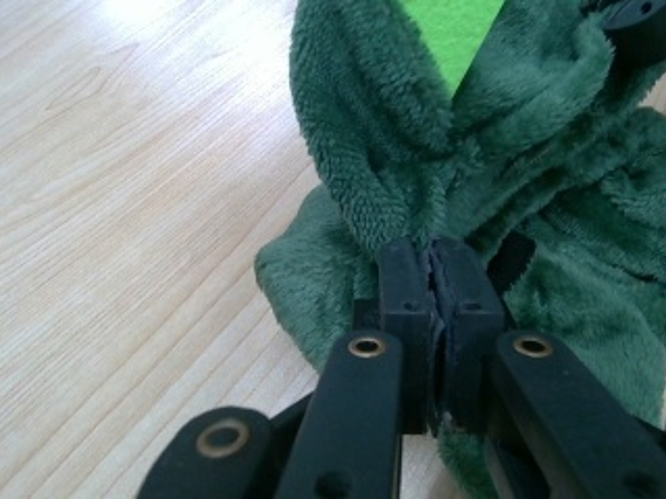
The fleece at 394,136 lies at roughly 10.9 centimetres from the camera.
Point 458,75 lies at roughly 12.0 centimetres from the camera.
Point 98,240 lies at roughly 20.5 centimetres from the camera.
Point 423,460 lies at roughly 13.9 centimetres from the camera.
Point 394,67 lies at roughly 9.6 centimetres from the camera.
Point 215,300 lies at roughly 18.1 centimetres from the camera.
